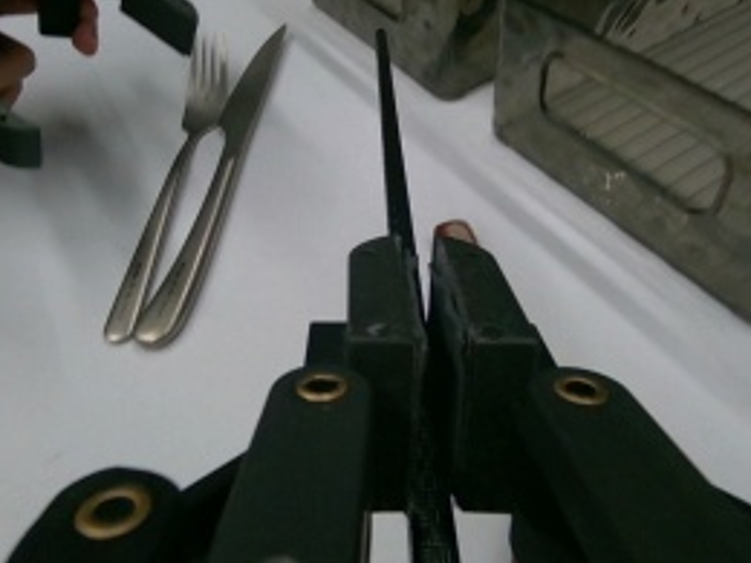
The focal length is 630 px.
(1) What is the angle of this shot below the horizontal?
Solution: 52 deg
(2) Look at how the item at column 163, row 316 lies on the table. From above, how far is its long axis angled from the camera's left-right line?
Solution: 83 deg
